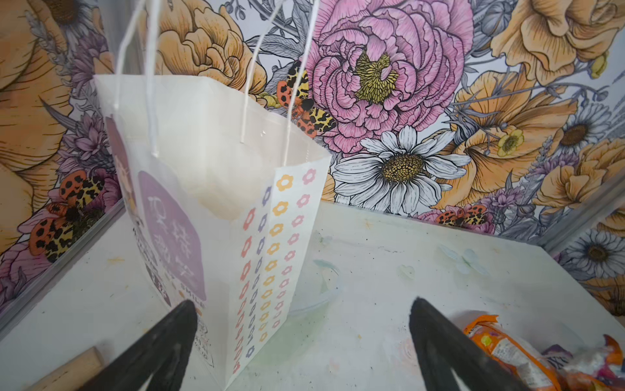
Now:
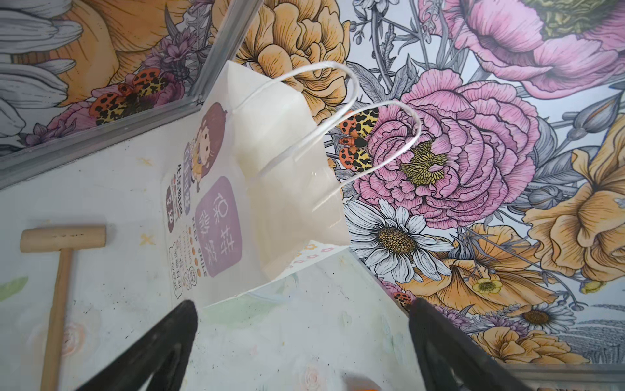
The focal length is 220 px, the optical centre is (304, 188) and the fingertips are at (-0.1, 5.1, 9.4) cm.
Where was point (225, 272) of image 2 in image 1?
[205, 273]
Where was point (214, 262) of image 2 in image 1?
[194, 278]
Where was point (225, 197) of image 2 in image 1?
[155, 194]
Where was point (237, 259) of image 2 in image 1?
[198, 244]
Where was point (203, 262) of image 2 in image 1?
[191, 293]
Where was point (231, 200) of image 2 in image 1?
[161, 191]
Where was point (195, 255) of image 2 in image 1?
[185, 297]
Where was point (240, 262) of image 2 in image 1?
[202, 241]
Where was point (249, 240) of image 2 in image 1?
[195, 212]
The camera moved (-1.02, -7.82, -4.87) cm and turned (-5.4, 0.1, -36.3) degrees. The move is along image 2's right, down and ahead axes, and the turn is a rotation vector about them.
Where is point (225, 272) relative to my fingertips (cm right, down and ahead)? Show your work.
Same point in image 1: (205, 273)
Lens distortion: small
With the camera's turn undone = (205, 273) rotated by (5.4, -0.1, 36.3) degrees = (182, 178)
Disparity in y = 178 − 272 = -94 px
Pixels from centre = 178 − 188 = -10 px
Depth = (focal length × move down − pixels from centre × move ahead) ÷ disparity = (220 × (-7.82) − (-10) × (-4.87)) ÷ (-94) = (-1720.4 − 48.7) ÷ (-94) = -1769.1 ÷ (-94) = 18.8 cm
Right of the camera ≈ -6.7 cm
Down from the camera ≈ 6.7 cm
Offset = (right, down, depth) − fingertips = (-6.7, 6.7, 18.8) − (-0.1, 5.1, 9.4) = (-6.6, 1.6, 9.4) cm
Between the fingers? no
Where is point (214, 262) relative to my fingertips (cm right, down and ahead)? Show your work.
Same point in image 1: (194, 278)
Lens distortion: small
With the camera's turn undone = (194, 278) rotated by (5.4, -0.1, 36.3) degrees = (170, 176)
Disparity in y = 176 − 262 = -86 px
Pixels from centre = 176 − 188 = -12 px
Depth = (focal length × move down − pixels from centre × move ahead) ÷ disparity = (220 × (-7.82) − (-12) × (-4.87)) ÷ (-86) = (-1720.4 − 58.44) ÷ (-86) = -1778.84 ÷ (-86) = 20.7 cm
Right of the camera ≈ -8.5 cm
Down from the camera ≈ 6.5 cm
Offset = (right, down, depth) − fingertips = (-8.5, 6.5, 20.7) − (-0.1, 5.1, 9.4) = (-8.4, 1.4, 11.3) cm
Between the fingers? no
